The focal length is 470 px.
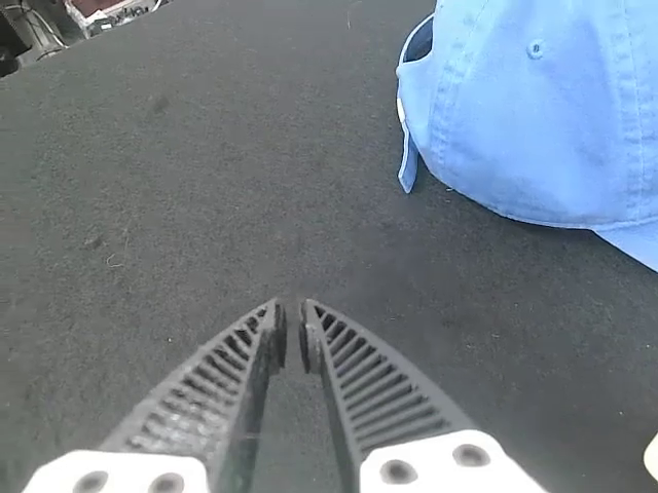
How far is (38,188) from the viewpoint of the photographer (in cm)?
28.9

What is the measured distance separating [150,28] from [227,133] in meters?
0.120

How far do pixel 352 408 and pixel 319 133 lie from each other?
0.726 feet

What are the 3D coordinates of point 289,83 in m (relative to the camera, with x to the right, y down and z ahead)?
(-0.022, -0.104, 0.309)

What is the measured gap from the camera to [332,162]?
0.916 feet

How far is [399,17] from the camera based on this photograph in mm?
326

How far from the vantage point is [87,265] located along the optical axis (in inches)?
10.36

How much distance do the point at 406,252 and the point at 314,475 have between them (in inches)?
4.62

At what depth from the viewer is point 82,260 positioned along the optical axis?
265 mm

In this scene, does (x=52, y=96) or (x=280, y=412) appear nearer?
(x=280, y=412)

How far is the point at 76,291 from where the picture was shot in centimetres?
25.7

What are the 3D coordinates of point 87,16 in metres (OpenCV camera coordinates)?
(-0.646, -0.617, 1.286)

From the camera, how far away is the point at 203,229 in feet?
0.877

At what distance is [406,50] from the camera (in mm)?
277

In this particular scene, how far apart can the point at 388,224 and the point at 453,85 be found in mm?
82

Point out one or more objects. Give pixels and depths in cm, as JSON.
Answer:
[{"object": "blue cap", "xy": [535, 104], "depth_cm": 19.4}]

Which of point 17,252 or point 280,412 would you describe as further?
point 17,252

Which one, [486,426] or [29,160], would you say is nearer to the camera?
[486,426]
